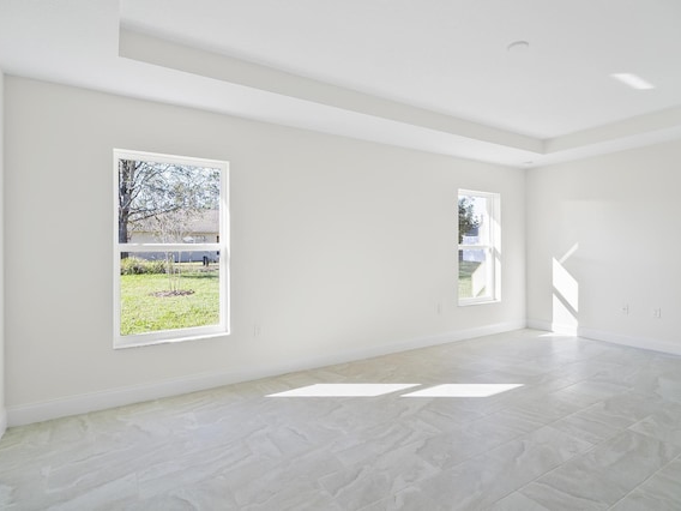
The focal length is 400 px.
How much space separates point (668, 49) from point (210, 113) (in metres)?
3.58

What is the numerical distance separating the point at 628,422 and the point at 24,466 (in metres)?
3.87

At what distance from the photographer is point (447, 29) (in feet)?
8.60

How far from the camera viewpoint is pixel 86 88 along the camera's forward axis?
3001 millimetres

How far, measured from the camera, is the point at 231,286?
3671 mm

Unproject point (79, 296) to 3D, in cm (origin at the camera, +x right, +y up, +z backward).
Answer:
(-197, -31, -300)

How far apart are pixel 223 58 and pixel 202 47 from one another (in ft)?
0.56

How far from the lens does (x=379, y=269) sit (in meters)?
4.70

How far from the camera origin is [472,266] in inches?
230

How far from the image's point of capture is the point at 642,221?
16.2 ft

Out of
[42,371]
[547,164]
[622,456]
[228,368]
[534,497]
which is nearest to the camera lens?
[534,497]

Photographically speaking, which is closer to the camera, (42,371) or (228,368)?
(42,371)

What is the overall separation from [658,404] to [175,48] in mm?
4492

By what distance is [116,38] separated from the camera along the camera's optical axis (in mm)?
2357

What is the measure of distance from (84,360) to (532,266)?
5.86 meters

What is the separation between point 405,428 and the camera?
2739mm

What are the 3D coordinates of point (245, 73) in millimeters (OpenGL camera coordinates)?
(-728, 1387, -3040)

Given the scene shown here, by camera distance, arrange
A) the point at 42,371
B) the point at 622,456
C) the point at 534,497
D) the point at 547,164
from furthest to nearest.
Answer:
the point at 547,164
the point at 42,371
the point at 622,456
the point at 534,497

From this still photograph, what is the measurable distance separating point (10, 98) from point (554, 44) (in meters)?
3.82

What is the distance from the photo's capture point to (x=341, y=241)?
14.4 ft

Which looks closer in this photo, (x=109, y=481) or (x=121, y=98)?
(x=109, y=481)

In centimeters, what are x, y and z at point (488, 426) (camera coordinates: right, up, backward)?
(102, -118, -277)
